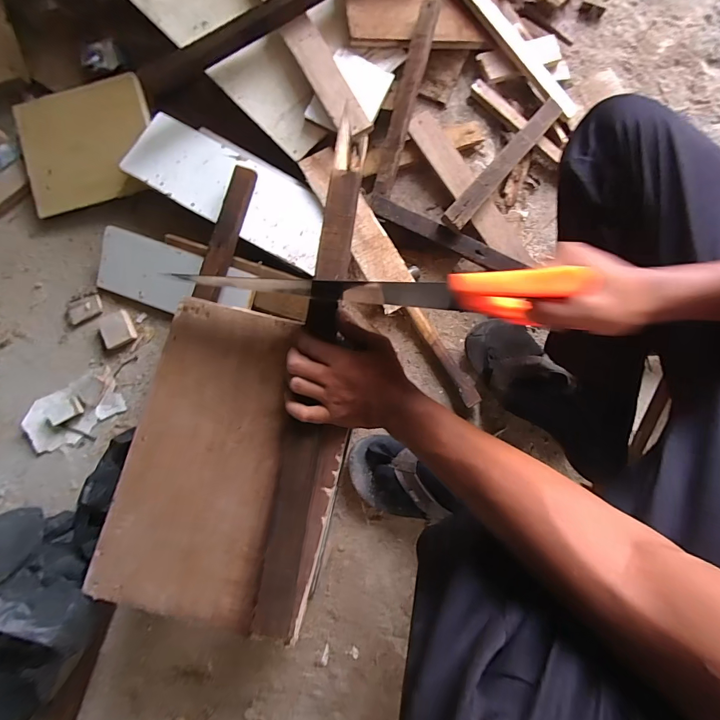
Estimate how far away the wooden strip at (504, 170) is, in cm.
66.3
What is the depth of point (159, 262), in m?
0.62
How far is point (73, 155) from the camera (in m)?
0.65
